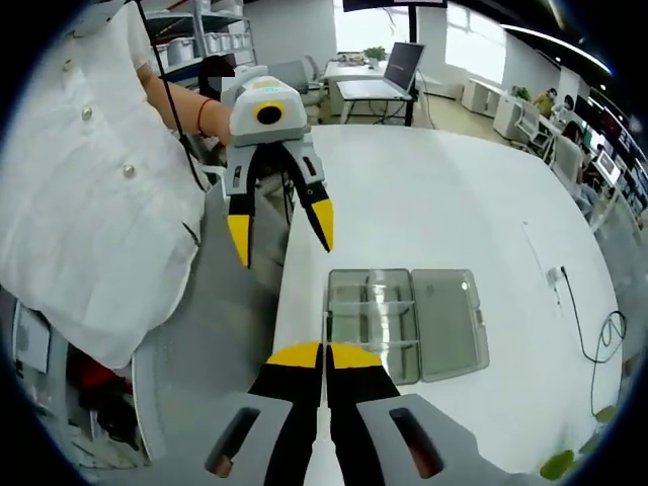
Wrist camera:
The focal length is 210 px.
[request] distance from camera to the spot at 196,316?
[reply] 8.9 in from the camera.
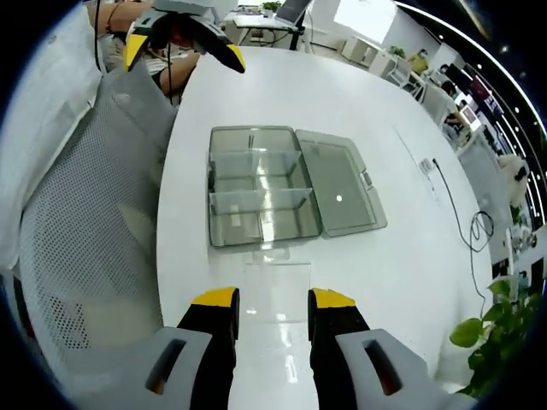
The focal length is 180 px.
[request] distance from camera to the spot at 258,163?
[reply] 9.1 in from the camera.
